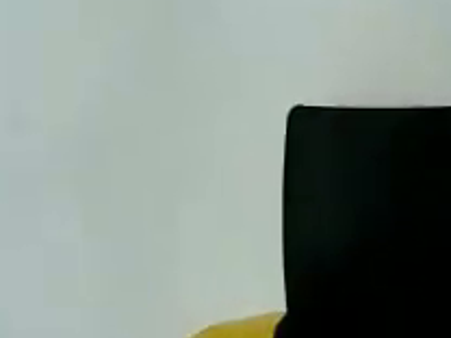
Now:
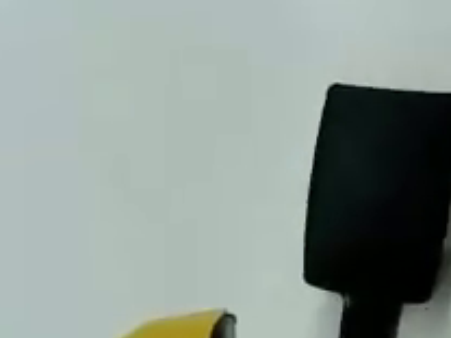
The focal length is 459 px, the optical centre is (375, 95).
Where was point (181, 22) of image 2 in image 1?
[89, 35]
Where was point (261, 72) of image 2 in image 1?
[200, 97]
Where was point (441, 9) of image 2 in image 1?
out of view
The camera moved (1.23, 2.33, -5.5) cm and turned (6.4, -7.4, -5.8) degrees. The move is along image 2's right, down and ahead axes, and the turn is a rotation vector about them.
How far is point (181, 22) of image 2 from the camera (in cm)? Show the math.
In image 1: (89, 35)
Lens distortion: too large to triangulate
Estimated depth ≈ 23.4 cm
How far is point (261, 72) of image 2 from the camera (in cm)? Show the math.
In image 1: (200, 97)
Lens distortion: too large to triangulate
Estimated depth ≈ 21.2 cm
